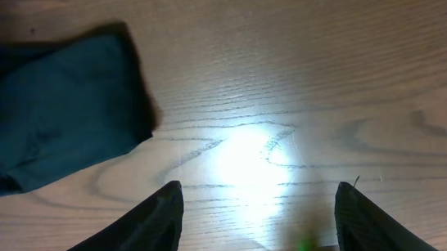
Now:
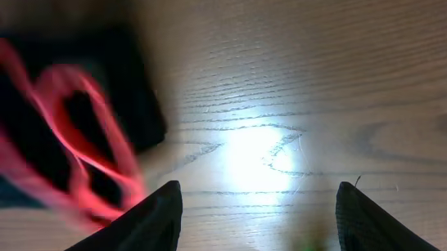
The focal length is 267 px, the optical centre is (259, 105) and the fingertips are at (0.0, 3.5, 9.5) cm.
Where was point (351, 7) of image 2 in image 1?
[335, 19]
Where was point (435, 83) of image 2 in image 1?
[408, 84]
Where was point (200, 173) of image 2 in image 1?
[204, 167]
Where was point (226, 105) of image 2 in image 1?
[227, 105]
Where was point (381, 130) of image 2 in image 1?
[364, 126]
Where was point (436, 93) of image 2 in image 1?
[409, 92]
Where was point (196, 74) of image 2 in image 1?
[200, 78]
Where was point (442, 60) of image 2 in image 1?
[412, 64]
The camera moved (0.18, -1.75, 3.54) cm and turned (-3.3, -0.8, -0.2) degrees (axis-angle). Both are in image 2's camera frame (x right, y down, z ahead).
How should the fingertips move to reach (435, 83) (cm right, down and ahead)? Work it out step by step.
In image 1: (408, 84)
Lens distortion: small
Without the rotation = (408, 84) rotated by (3.3, 0.8, 0.2) degrees = (414, 69)
Shift in x = 414 - 435 = -21 px
Pixels from centre = 414 - 259 = 155 px
Depth = (focal length * move right - pixels from centre * move ahead) / shift = (267 * 0.18 - 155 * 3.54) / (-21) = (48.06 - 548.7) / (-21) = -500.64 / (-21) = 23.8 cm
Right of the camera: about 15.9 cm
Down from the camera: about -1.9 cm
From the fingertips = (right, down, depth) - fingertips = (15.9, -1.9, 23.8) - (0.0, 3.5, 9.5) = (15.9, -5.4, 14.3) cm
Between the fingers? no
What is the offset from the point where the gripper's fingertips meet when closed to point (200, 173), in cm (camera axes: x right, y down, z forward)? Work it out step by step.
In image 1: (204, 167)
Lens distortion: small
Without the rotation = (204, 167) rotated by (3.3, 0.8, 0.2) degrees = (208, 151)
Shift in y = 151 - 173 = -22 px
Pixels from centre = 151 - 105 = 46 px
Depth = (focal length * move down - pixels from centre * move ahead) / shift = (267 * (-1.75) - 46 * 3.54) / (-22) = (-467.25 - 162.84) / (-22) = -630.09 / (-22) = 28.6 cm
Right of the camera = (x - centre x) * depth / focal length = (200 - 259) * 28.6 / 267 = -6.3 cm
Down from the camera = (y - centre y) * depth / focal length = (173 - 105) * 28.6 / 267 = 7.3 cm
From the fingertips = (right, down, depth) - fingertips = (-6.3, 7.3, 28.6) - (0.0, 3.5, 9.5) = (-6.3, 3.8, 19.1) cm
Between the fingers? no
